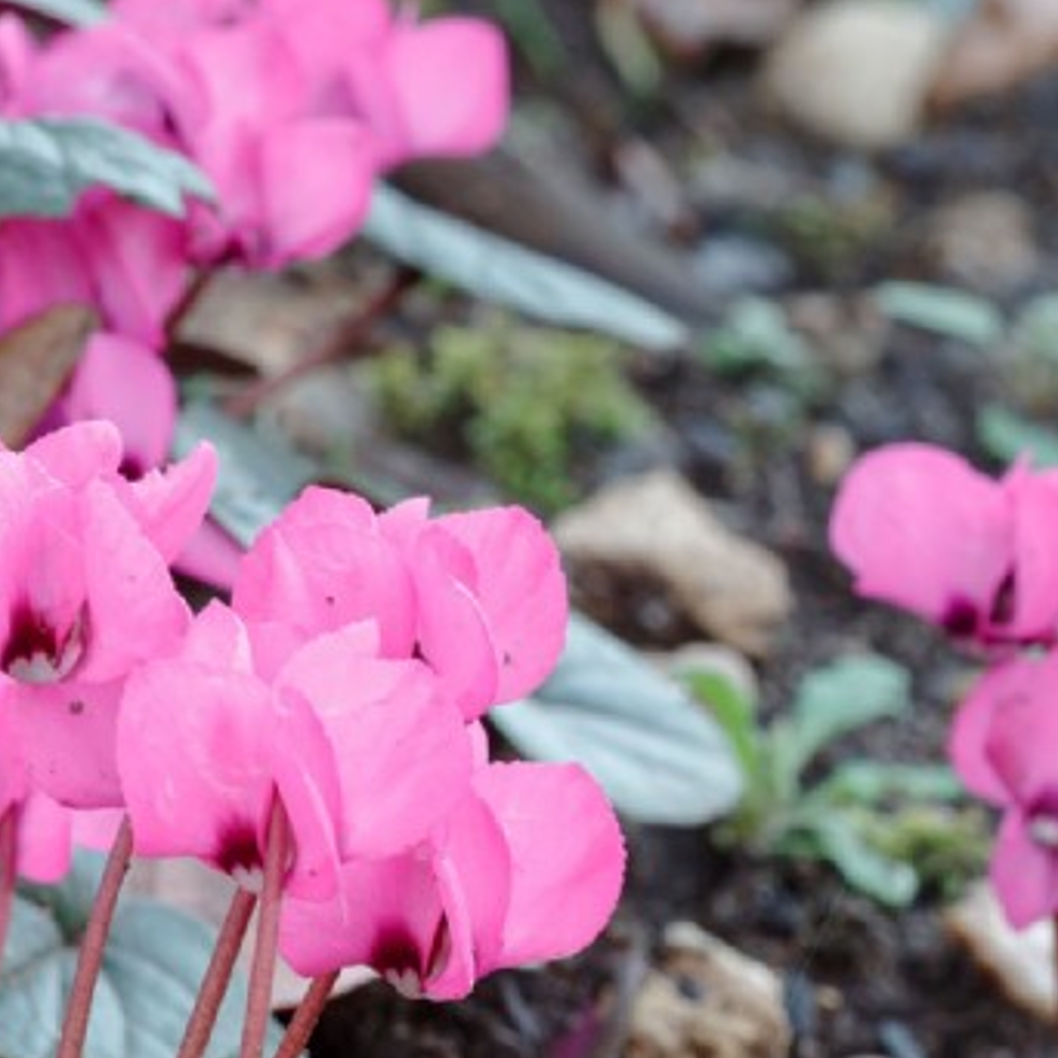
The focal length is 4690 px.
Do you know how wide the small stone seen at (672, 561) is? 1.3 centimetres
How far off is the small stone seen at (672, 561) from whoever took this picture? 43.8 centimetres
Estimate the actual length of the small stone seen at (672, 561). 2.3 centimetres
